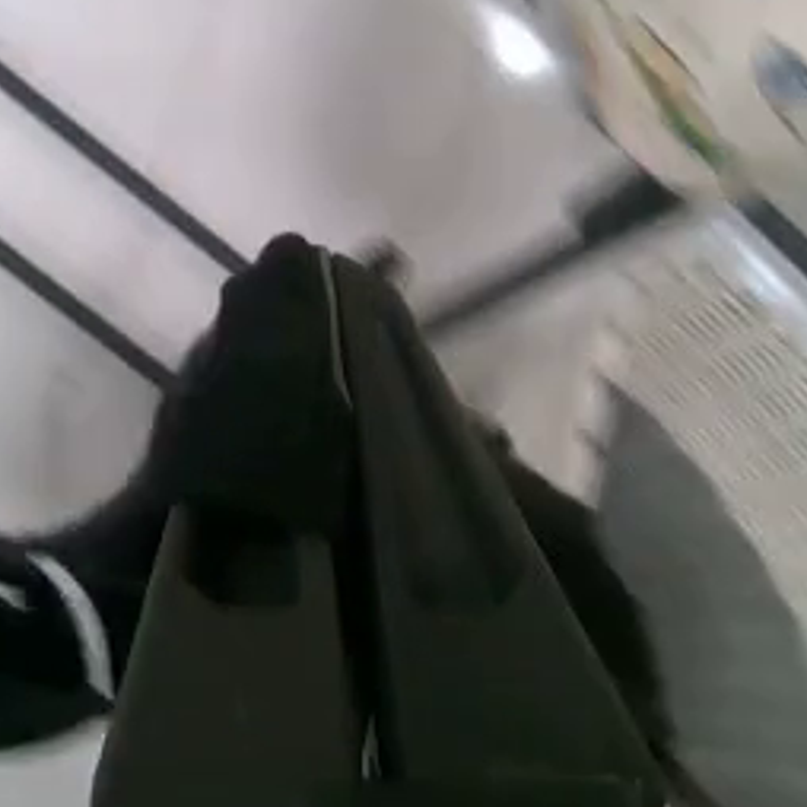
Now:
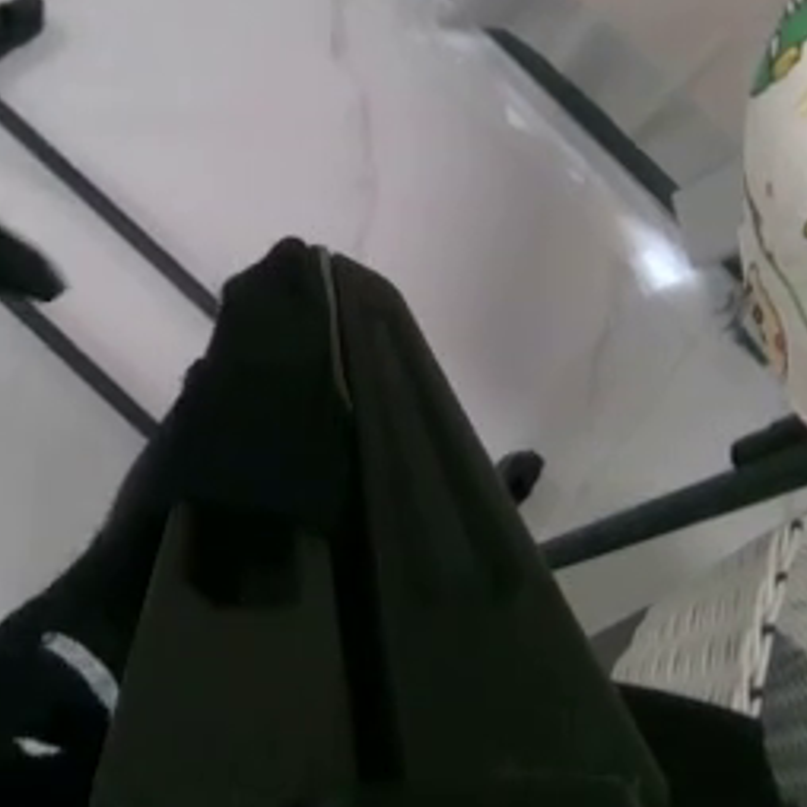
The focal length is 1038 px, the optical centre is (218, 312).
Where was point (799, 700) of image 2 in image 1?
[647, 460]
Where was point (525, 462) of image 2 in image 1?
[384, 250]
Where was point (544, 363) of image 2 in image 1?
[402, 157]
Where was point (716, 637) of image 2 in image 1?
[557, 395]
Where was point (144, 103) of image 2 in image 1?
out of view
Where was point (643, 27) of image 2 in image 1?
out of view
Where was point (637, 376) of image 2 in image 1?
[494, 165]
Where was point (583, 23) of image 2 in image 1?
out of view
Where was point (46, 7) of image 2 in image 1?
out of view
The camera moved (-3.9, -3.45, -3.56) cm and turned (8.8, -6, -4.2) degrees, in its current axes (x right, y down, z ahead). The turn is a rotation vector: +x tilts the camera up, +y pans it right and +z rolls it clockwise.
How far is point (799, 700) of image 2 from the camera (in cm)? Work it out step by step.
Match in image 1: (647, 460)
Lens distortion: too large to triangulate
Depth ~ 77.0 cm
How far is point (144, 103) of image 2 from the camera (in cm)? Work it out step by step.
Match in image 1: out of view, so can't triangulate
Depth ~ 114.2 cm
